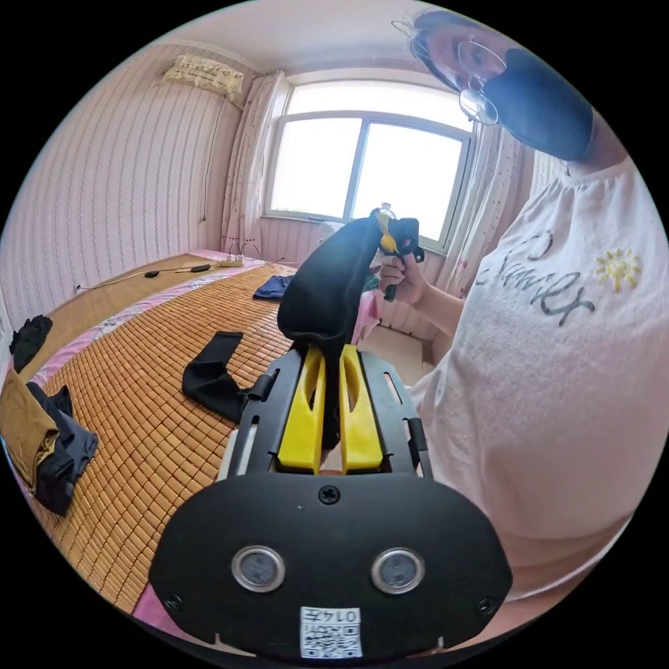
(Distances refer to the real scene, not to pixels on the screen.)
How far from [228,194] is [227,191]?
1.92 inches

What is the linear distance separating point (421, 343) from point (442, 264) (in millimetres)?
891

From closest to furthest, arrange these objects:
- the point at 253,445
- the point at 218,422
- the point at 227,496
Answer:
the point at 227,496
the point at 253,445
the point at 218,422

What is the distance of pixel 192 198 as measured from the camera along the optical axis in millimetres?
1481

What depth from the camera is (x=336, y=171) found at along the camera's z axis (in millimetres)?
1695

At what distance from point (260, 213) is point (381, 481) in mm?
2703

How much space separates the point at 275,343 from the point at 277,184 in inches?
93.36

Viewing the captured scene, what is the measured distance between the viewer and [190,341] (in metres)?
0.626

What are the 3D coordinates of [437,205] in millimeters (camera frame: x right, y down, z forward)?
(1031, -1388, 1566)

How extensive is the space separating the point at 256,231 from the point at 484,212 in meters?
2.390

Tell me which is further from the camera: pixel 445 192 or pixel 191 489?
pixel 445 192

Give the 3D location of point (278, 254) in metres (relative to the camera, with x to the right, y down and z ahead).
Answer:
(-0.705, -1.046, 2.189)

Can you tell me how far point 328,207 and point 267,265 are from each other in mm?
1081

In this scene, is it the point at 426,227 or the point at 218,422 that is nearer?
the point at 218,422

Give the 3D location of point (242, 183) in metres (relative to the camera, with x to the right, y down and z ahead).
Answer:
(-1.089, -1.829, 1.686)

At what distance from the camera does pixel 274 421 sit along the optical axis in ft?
0.234

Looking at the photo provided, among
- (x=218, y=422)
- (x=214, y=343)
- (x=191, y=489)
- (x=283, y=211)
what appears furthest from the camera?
(x=283, y=211)

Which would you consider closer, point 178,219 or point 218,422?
point 218,422

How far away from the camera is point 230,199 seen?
1.816 m

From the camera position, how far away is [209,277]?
117.4 cm

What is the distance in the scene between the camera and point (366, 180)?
66.00 inches

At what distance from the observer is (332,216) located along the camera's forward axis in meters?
1.939

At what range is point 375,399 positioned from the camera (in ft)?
0.274
